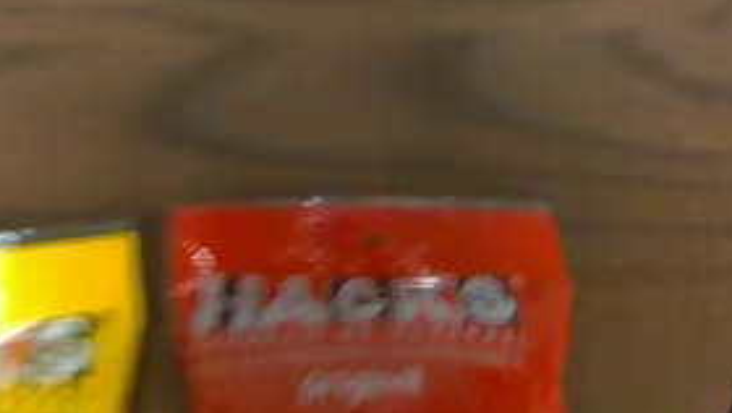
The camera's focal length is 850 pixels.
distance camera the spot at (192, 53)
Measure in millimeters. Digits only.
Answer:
284
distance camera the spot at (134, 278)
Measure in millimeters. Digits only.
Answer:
231
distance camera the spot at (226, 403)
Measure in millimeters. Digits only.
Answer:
216
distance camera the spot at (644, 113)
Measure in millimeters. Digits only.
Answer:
308
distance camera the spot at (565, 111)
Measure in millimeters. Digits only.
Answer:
303
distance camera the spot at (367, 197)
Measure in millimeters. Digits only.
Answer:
274
